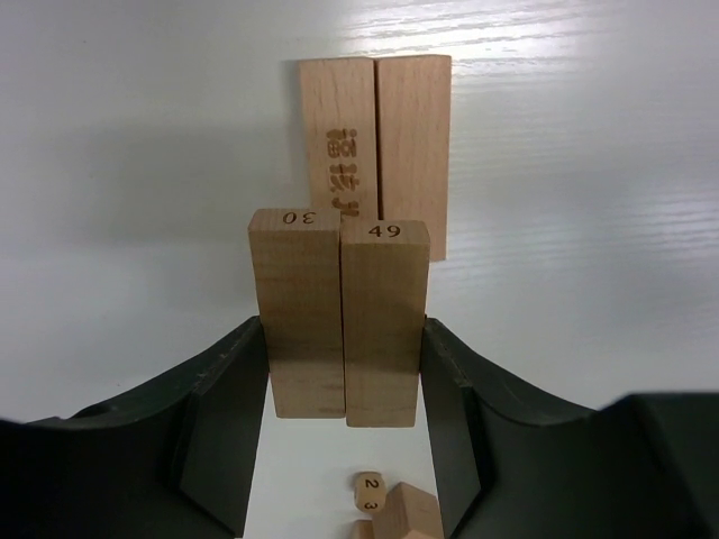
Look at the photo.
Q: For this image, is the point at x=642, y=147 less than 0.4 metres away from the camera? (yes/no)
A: Yes.
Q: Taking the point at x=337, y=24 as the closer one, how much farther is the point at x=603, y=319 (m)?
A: 0.072
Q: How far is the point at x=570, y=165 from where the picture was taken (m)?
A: 0.178
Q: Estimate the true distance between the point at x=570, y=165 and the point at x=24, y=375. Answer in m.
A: 0.252
